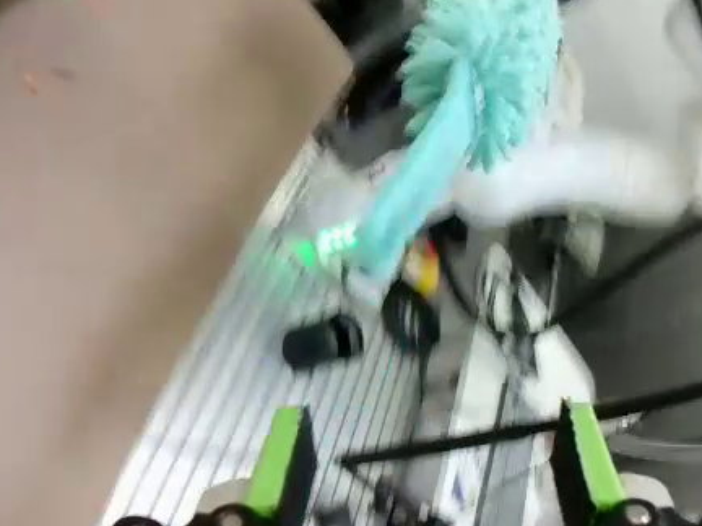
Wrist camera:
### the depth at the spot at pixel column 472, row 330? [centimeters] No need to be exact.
114

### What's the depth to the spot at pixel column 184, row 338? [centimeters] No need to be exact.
61

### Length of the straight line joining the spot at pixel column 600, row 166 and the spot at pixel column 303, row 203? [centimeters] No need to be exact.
50

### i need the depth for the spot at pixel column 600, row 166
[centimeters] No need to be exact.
73

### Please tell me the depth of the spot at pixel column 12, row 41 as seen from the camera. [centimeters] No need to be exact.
53

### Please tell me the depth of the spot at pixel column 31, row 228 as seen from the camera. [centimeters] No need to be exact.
51

